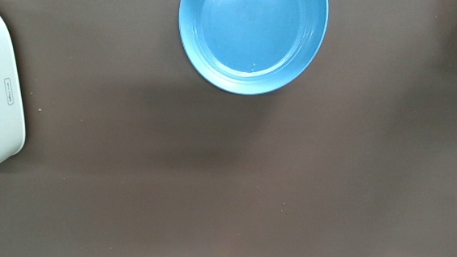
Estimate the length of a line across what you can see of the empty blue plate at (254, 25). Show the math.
Actual size ~ 19.7 cm
Edge pixels: (179, 30), (326, 30)
Apparent size = 326 - 179 = 147 px
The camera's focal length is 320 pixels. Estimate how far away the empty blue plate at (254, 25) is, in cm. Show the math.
Distance from the camera = focal length * actual size / apparent size = 320 * 19.7 / 147 = 42.9 cm
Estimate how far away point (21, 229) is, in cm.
59.9
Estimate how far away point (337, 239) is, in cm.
60.1
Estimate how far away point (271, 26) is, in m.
0.436
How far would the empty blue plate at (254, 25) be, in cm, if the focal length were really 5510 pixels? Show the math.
Distance from the camera = focal length * actual size / apparent size = 5510 * 19.7 / 147 = 738.4 cm
